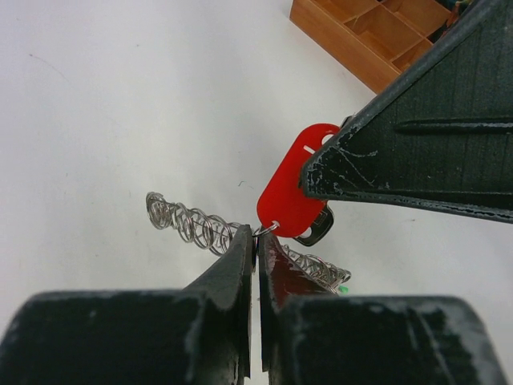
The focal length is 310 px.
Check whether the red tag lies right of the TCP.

yes

